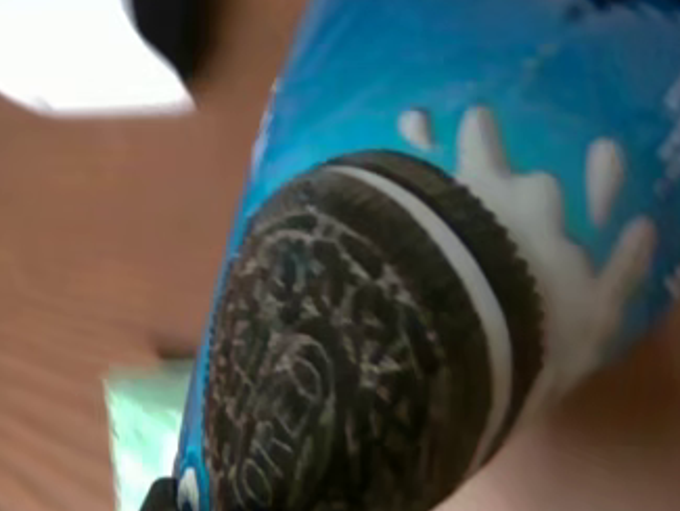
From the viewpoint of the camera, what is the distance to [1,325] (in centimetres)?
28.4

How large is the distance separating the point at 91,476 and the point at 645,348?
0.202m

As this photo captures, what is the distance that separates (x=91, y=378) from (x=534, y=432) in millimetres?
166

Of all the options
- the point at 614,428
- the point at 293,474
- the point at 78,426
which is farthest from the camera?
the point at 78,426

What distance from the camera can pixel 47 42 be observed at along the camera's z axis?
0.208 meters

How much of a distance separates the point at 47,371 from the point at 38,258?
0.162 feet

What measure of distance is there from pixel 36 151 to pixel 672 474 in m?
0.258

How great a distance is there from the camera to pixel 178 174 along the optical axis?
25.7cm

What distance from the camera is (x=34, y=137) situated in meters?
0.283

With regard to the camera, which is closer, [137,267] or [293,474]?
[293,474]

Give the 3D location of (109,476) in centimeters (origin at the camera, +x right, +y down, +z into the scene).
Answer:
(-9.2, 8.9, 25.8)

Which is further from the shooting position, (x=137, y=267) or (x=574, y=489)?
(x=137, y=267)

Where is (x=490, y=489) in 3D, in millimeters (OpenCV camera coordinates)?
(44, 70, 212)

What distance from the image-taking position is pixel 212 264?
0.249 meters

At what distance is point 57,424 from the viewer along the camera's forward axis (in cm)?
26.9

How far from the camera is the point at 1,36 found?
208 millimetres

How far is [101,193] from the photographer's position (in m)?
0.268

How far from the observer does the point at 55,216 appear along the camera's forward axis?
0.276 m

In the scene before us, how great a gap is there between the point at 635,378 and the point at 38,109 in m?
0.244

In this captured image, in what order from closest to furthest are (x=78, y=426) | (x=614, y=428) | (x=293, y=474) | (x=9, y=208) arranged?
(x=293, y=474)
(x=614, y=428)
(x=78, y=426)
(x=9, y=208)

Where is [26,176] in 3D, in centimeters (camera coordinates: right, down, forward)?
(-13.9, -3.6, 28.3)

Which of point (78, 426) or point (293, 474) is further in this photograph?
point (78, 426)

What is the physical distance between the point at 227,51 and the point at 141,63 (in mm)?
36
